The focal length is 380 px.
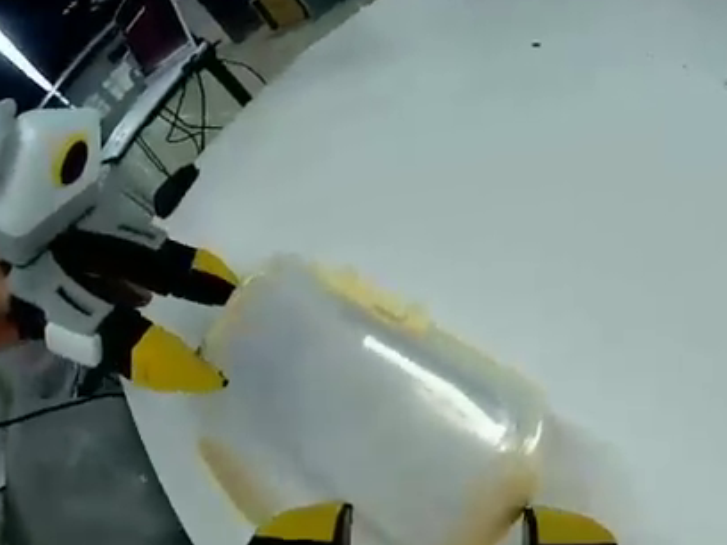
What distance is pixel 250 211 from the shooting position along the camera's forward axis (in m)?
0.406

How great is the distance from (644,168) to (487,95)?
0.167 meters

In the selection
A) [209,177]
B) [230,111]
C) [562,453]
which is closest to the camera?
[562,453]

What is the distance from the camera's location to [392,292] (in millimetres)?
250

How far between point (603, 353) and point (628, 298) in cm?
3.7

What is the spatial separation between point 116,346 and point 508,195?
252mm

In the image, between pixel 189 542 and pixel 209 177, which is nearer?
pixel 189 542

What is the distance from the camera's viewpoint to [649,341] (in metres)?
0.153

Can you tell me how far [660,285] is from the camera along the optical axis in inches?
6.40

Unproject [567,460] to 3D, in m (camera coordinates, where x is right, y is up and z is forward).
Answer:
(0.098, -0.091, 0.147)

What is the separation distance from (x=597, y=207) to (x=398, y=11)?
0.590 meters

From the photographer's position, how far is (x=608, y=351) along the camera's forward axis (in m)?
0.163

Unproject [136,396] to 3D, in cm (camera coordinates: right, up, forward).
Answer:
(-27.4, -13.1, 36.8)

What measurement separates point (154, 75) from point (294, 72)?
42.1cm

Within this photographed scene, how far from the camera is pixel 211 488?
24.8 centimetres

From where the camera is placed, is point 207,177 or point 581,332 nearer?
point 581,332

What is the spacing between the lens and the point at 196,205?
0.502 metres

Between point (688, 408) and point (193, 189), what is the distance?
0.635 meters

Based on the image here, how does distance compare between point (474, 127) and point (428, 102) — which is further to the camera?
point (428, 102)

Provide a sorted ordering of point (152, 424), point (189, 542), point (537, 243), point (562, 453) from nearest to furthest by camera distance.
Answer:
point (562, 453), point (537, 243), point (189, 542), point (152, 424)

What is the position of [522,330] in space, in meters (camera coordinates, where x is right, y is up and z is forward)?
(0.088, -0.031, 0.193)

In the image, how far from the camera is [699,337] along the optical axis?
137mm

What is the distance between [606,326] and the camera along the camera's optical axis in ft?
0.555
